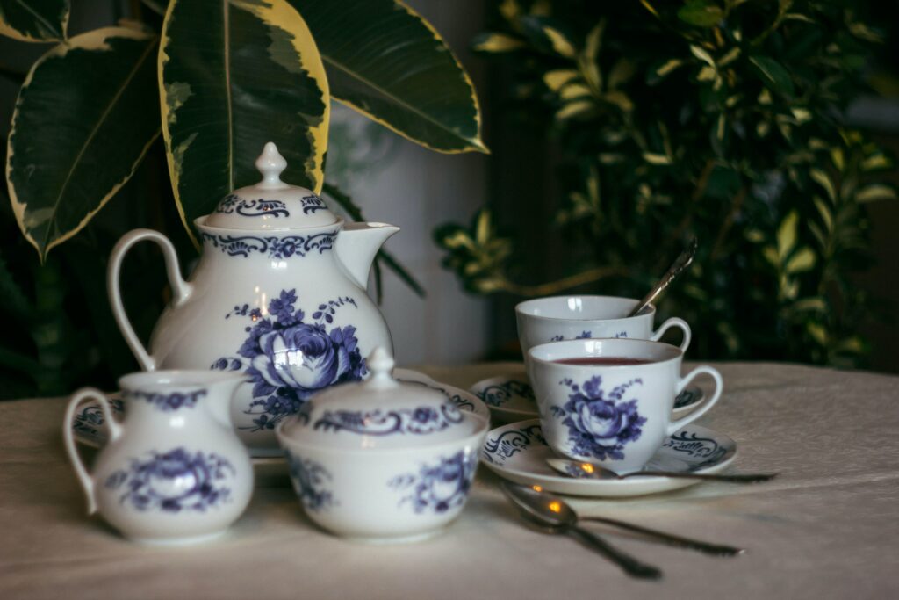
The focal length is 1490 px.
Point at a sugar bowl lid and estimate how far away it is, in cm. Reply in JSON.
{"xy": [377, 415], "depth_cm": 74.6}
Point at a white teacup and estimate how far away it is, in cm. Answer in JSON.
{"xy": [611, 399], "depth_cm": 82.6}
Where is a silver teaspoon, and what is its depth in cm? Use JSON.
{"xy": [568, 517], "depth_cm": 77.6}
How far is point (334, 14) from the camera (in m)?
1.130
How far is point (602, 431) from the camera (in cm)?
83.2
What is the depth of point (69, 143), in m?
1.064
